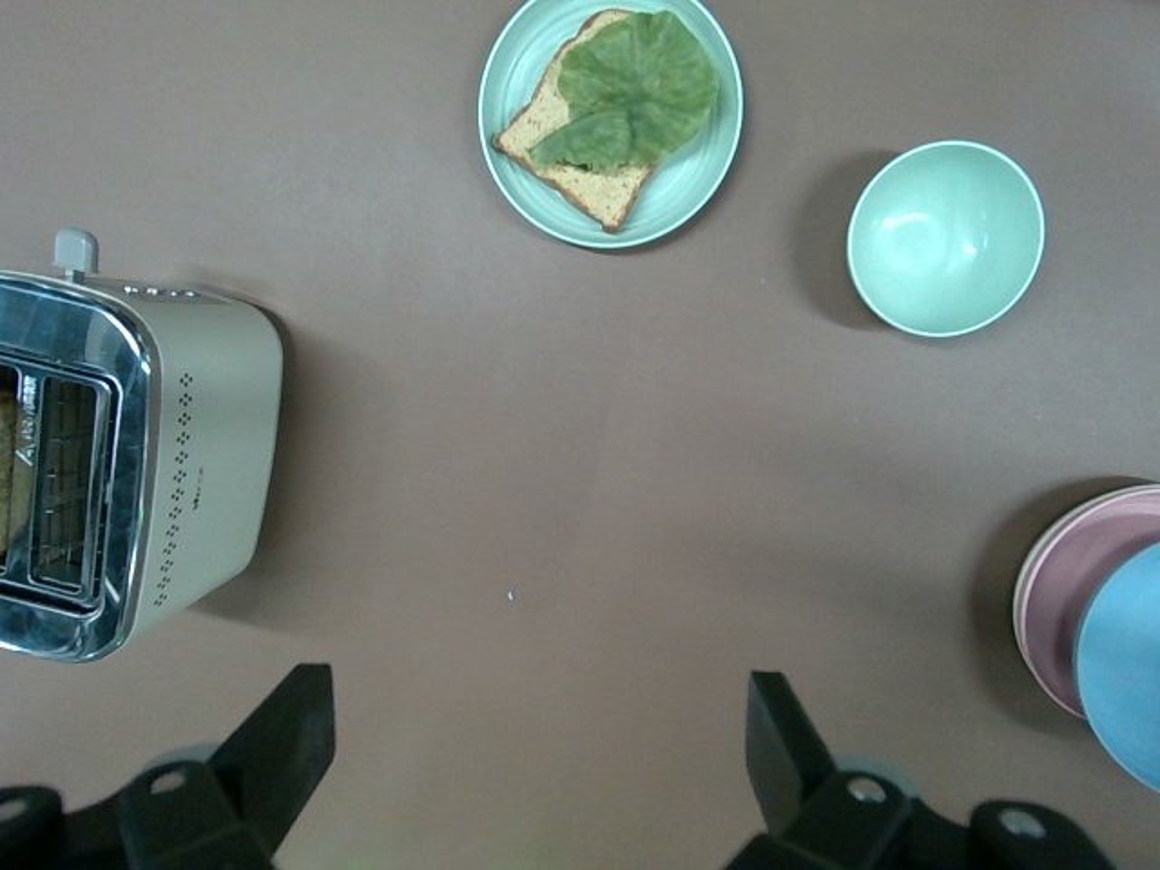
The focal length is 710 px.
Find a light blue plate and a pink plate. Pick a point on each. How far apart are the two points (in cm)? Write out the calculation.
Light blue plate: at (691, 173), depth ≈ 54.0 cm
Pink plate: at (1077, 553), depth ≈ 53.6 cm
Gap across the image ≈ 41.8 cm
Depth gap = 54.0 − 53.6 = 0.4 cm
Straight-line distance = √(gap across the image² + depth gap²) = √(41.8² + 0.4²) = 41.8 cm
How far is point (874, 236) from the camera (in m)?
0.53
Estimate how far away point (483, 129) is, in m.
0.54
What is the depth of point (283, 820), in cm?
12.8
